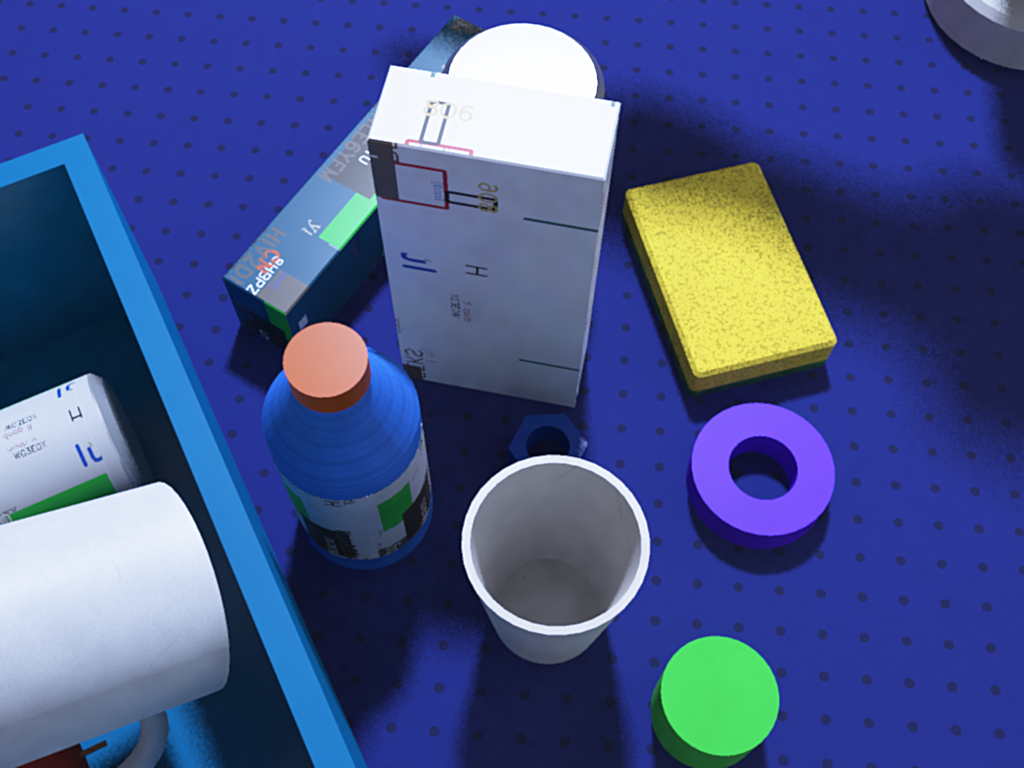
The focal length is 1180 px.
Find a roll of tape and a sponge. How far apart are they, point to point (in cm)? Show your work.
Roll of tape: pixel (775, 442), depth ≈ 55.2 cm
Sponge: pixel (726, 279), depth ≈ 58.1 cm
Gap in the image plane ≈ 8.1 cm
Depth gap = 58.1 - 55.2 = 2.9 cm
Distance = √(gap in the image plane² + depth gap²) = √(8.1² + 2.9²) = 8.6 cm
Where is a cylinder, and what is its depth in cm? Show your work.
Position in the image: (714, 703)
Edges: (666, 749), (760, 656)
Span in the image = √((760 - 666)² + (749 - 656)²) = 132 px
Physical span ≈ 5.6 cm
Distance = focal length · physical span / span in the image = 1180 · 5.6 / 132 = 50.1 cm
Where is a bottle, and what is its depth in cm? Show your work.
Position in the image: (349, 447)
Edges: (279, 473), (420, 417)
Span in the image = √((420 - 279)² + (473 - 417)²) = 152 px
Physical span ≈ 5.8 cm
Distance = focal length · physical span / span in the image = 1180 · 5.8 / 152 = 45.0 cm
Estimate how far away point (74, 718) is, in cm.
37.8
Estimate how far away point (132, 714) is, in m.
0.396
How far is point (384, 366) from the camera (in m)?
0.453
